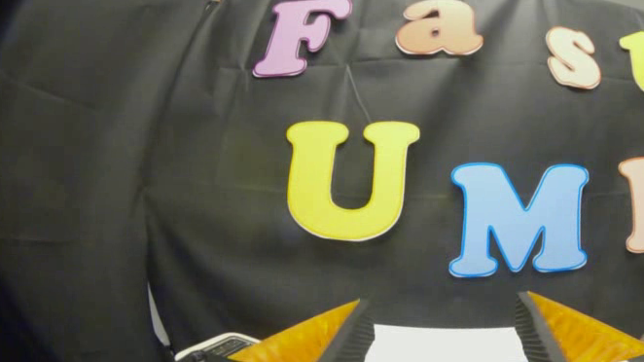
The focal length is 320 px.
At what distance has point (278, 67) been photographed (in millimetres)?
884

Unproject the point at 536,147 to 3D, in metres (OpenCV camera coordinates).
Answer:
(0.514, -0.090, 0.619)

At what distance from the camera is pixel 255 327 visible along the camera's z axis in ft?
2.526

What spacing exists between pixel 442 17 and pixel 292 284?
36.57 inches

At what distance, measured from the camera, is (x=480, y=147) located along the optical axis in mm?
668

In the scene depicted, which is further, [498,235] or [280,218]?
[280,218]

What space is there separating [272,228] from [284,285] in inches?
6.47

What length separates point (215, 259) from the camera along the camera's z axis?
2.682 feet

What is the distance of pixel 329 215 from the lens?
2.412 feet

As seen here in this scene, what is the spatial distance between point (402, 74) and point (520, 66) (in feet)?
1.088

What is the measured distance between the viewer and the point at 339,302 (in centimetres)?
71.1

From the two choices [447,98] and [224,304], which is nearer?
[447,98]

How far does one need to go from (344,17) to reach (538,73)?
2.010 feet

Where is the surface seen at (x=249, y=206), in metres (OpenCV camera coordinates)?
(-0.195, 0.076, 0.809)

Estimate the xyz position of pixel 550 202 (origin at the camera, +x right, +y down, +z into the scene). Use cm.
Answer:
(52.5, 6.9, 58.5)

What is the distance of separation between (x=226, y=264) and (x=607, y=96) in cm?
119.2

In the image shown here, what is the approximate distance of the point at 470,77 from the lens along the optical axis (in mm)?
696

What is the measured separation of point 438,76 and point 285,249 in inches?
24.98

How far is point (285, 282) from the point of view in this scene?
753mm

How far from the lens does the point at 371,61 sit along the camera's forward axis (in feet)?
2.616

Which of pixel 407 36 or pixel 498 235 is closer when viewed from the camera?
pixel 498 235
